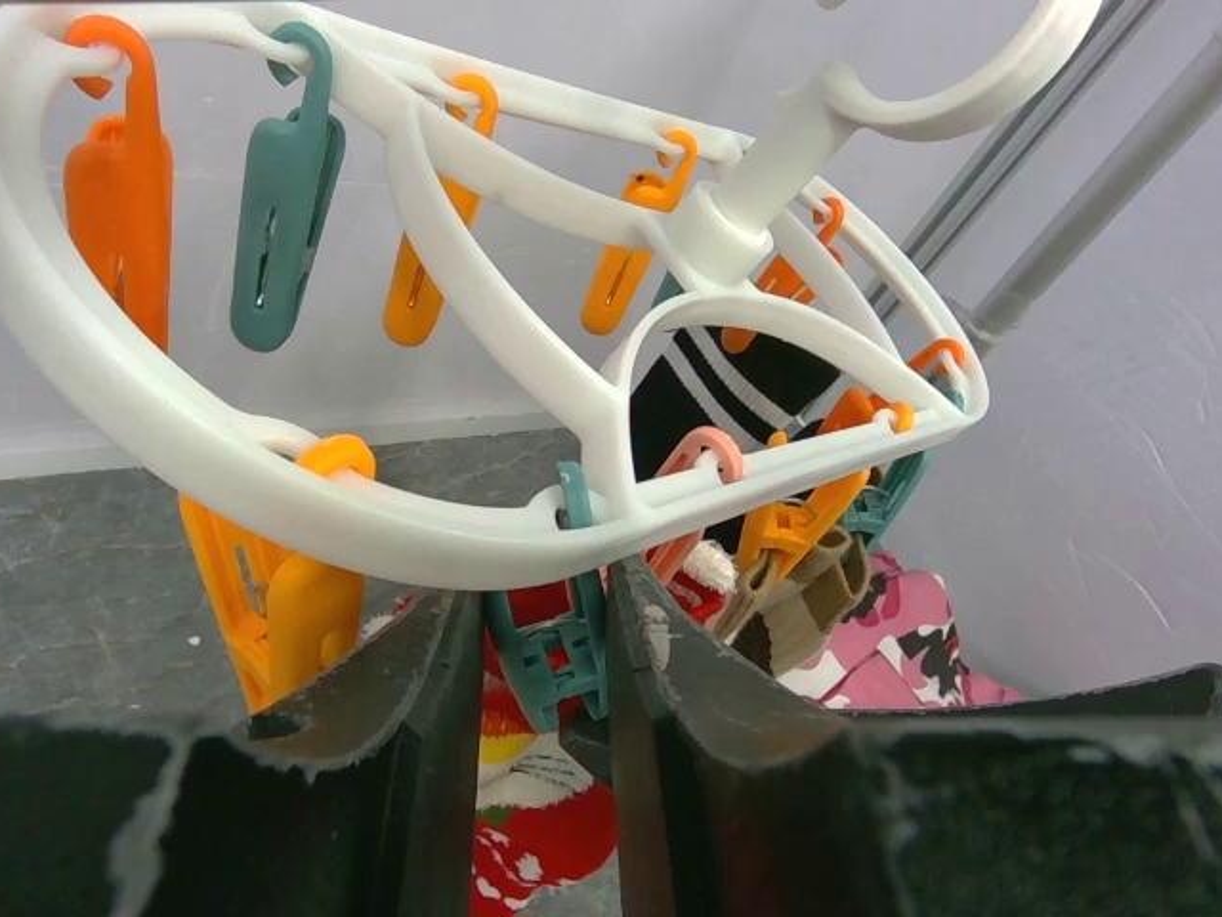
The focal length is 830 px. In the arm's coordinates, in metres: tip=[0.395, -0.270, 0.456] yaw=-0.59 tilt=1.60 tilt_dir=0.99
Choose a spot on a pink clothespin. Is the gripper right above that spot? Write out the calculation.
Pink clothespin: at (715, 438)
Spot straight below the gripper: (546, 564)
Gap right in the image: about 0.025 m
Gap up in the image: about 0.019 m
Image right, in the arm's axes = (cos(yaw), sin(yaw)) = (cos(-0.59), sin(-0.59)) = (0.831, -0.556)
Image up, in the arm's axes = (-sin(yaw), cos(yaw)) = (0.556, 0.831)
Move = gap right * image right + gap up * image up = 0.025 * (0.831, -0.556) + 0.019 * (0.556, 0.831) = (0.031, 0.002) m
New position = tip + move = (0.395, -0.270) + (0.031, 0.002) = (0.426, -0.268) m
Length of the move = sqrt(0.031^2 + 0.002^2) = 0.031 m
Lined up (within 0.02 m)? 0.031 >= 0.02, so no
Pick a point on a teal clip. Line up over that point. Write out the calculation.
Teal clip: at (298, 142)
Spot straight below the gripper: (546, 564)
Gap right in the image: about -0.062 m
Gap up in the image: about 0.080 m
Image right, in the arm's axes = (cos(yaw), sin(yaw)) = (cos(-0.59), sin(-0.59)) = (0.831, -0.556)
Image up, in the arm's axes = (-sin(yaw), cos(yaw)) = (0.556, 0.831)
Move = gap right * image right + gap up * image up = -0.062 * (0.831, -0.556) + 0.080 * (0.556, 0.831) = (-0.007, 0.101) m
New position = tip + move = (0.395, -0.270) + (-0.007, 0.101) = (0.388, -0.169) m
Length of the move = sqrt((-0.007)^2 + 0.101^2) = 0.101 m
Lined up before moving (within 0.02 m)? 0.101 >= 0.02, so no
